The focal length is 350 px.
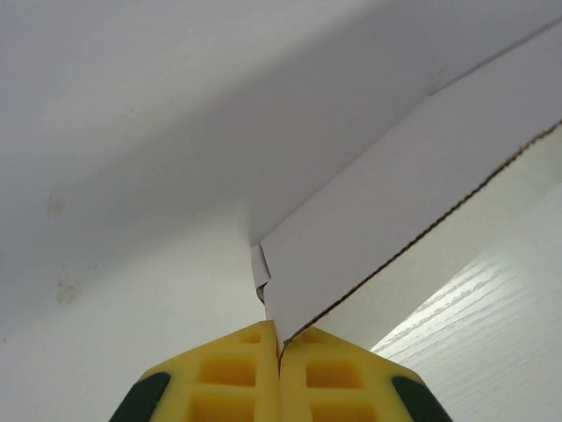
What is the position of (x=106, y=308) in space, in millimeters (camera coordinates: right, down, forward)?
(-104, 59, 207)

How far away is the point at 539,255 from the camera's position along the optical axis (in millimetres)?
217

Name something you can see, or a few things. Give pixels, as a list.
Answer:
- paper box (421, 185)

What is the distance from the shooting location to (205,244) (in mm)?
210

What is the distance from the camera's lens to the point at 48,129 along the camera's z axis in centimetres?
20.8

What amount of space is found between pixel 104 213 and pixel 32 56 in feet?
0.345

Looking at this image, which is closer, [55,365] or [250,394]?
[250,394]

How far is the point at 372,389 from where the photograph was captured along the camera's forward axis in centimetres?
6.0

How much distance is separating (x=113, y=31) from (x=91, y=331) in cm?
18.3

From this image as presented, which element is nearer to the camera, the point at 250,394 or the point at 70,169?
the point at 250,394

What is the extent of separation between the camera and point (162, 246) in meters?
0.209

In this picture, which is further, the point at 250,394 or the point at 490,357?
the point at 490,357

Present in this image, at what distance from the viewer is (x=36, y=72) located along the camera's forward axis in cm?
20.8

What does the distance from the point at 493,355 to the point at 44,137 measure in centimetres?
31.0

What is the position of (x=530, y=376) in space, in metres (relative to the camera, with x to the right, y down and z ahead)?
(0.160, 0.105, 0.216)

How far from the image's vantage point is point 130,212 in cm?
20.9

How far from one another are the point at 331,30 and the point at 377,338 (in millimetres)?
194

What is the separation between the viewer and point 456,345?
21.5 centimetres
